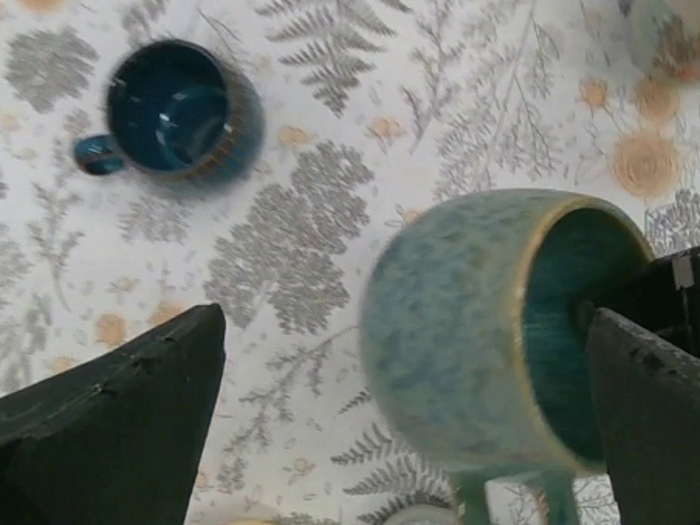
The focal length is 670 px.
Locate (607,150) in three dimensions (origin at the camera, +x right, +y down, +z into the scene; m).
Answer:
(0.159, -0.068, 0.393)

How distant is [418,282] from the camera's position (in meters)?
0.221

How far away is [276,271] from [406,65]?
0.153m

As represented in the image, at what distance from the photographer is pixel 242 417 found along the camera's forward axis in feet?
1.367

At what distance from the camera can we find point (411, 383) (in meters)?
0.220

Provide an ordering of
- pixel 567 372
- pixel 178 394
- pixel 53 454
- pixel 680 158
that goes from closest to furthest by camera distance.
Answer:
1. pixel 53 454
2. pixel 178 394
3. pixel 567 372
4. pixel 680 158

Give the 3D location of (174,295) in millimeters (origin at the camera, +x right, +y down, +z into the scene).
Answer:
(-108, 20, 429)

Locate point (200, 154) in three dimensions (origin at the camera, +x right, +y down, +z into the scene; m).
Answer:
(-0.094, -0.070, 0.433)

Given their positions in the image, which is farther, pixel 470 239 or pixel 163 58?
pixel 163 58

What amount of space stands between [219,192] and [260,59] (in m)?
0.090

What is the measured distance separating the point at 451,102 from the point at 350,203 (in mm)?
89

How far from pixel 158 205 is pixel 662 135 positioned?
1.043ft

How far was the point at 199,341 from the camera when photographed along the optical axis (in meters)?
0.135

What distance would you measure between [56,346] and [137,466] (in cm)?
36.3

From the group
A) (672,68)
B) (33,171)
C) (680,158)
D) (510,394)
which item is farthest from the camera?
(33,171)

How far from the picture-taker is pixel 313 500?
40.7 cm

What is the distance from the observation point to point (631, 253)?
235 mm

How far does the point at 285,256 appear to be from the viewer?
420mm

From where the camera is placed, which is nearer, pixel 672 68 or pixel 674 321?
pixel 674 321

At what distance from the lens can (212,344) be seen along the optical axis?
0.145 metres

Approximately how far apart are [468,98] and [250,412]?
0.236m

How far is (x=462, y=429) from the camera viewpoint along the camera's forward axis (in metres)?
0.211
